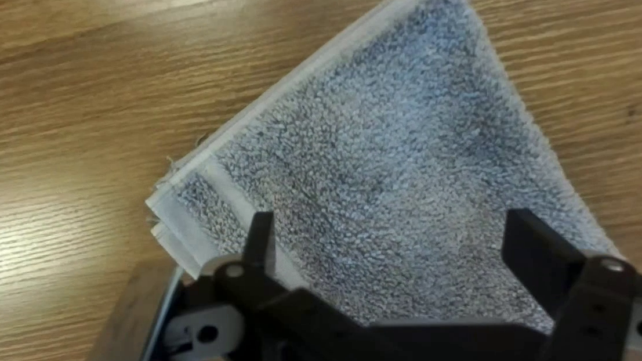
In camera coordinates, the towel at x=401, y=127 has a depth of 21.1 centimeters.
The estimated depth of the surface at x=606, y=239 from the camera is 22.6 centimeters.
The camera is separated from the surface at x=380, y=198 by 22.2 centimeters.
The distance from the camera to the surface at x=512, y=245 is 15.6 centimeters.
